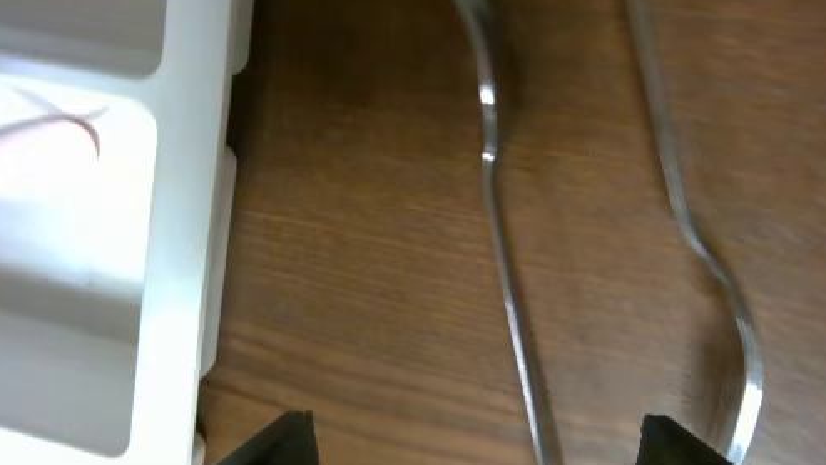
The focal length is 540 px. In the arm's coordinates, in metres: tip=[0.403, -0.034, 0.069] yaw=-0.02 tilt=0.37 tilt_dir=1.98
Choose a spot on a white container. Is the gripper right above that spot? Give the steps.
White container: at (96, 27)
Where the gripper would land: (513, 326)
Error right in the picture: about -0.147 m
Error up in the picture: about 0.099 m
Picture right, in the arm's axes = (cos(yaw), sin(yaw)) = (cos(-0.02), sin(-0.02)) = (1.000, -0.020)
Picture up, in the arm's axes = (-sin(yaw), cos(yaw)) = (0.020, 1.000)
Move = error right * picture right + error up * picture up = -0.147 * (1.000, -0.020) + 0.099 * (0.020, 1.000) = (-0.145, 0.102) m
Target = tip + move = (0.403, -0.034) + (-0.145, 0.102) = (0.258, 0.068) m
Distance to move = sqrt((-0.145)^2 + 0.102^2) = 0.177 m
Lined up (within 0.02 m)? 0.177 >= 0.02, so no
